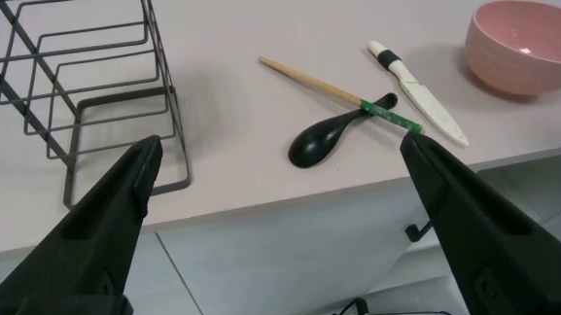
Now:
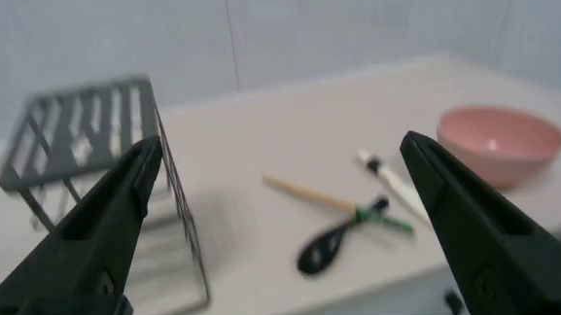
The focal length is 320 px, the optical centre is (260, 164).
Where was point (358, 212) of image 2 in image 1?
[363, 108]
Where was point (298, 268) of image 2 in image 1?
[290, 160]
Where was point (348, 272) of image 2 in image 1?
[343, 168]
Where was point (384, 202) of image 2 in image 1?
[393, 100]
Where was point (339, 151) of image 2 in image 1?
[350, 38]
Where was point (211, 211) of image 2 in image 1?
[197, 88]
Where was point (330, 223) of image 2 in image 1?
[331, 116]
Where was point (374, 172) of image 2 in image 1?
[385, 66]
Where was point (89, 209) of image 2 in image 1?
on the gripper
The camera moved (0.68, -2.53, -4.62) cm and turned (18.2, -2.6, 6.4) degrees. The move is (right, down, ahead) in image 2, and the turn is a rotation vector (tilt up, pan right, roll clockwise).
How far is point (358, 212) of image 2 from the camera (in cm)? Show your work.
Match in image 1: (363, 108)
Lens distortion: small
Without the rotation = (363, 108) rotated by (-18.2, 2.6, -6.4) degrees = (377, 198)
Shift in x = 377 − 358 = 19 px
Pixels from centre = 377 − 260 = 117 px
Depth = (focal length × move right − pixels from centre × move ahead) / shift = (320 × 0.68 − 117 × (-4.62)) / 19 = (217.6 − (-540.54)) / 19 = 758.14 / 19 = 39.9 cm
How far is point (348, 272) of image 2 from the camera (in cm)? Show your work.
Match in image 1: (343, 168)
Lens distortion: small
Without the rotation = (343, 168) rotated by (-18.2, 2.6, -6.4) degrees = (369, 263)
Shift in x = 369 − 348 = 21 px
Pixels from centre = 369 − 260 = 109 px
Depth = (focal length × move right − pixels from centre × move ahead) / shift = (320 × 0.68 − 109 × (-4.62)) / 21 = (217.6 − (-503.58)) / 21 = 721.18 / 21 = 34.3 cm
